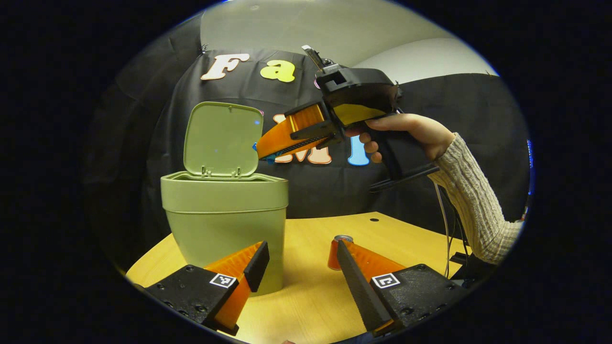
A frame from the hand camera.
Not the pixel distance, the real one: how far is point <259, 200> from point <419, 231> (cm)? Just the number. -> 78.8
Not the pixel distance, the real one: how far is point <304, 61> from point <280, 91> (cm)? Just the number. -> 40.2
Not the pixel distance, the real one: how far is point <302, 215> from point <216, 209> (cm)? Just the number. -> 68.5
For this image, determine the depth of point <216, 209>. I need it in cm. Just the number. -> 14.9
